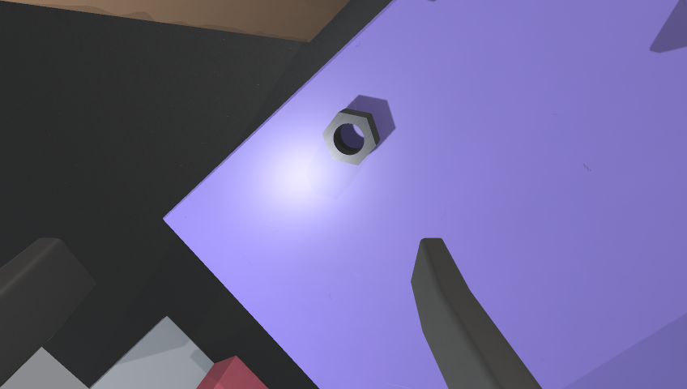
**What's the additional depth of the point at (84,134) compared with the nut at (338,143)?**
1289 mm.

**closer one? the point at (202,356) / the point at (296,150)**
The point at (296,150).

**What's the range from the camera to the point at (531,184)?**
184 mm.

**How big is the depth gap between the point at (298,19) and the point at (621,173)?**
618 mm.

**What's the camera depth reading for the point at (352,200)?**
226 mm.

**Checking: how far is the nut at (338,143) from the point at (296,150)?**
40 mm.

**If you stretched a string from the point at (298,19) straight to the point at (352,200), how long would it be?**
749 mm.

